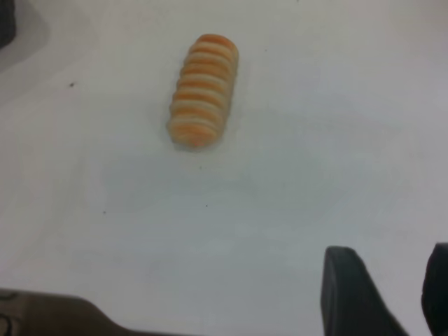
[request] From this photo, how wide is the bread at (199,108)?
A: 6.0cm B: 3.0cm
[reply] A
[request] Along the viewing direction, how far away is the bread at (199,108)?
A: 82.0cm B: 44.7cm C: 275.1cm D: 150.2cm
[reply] B
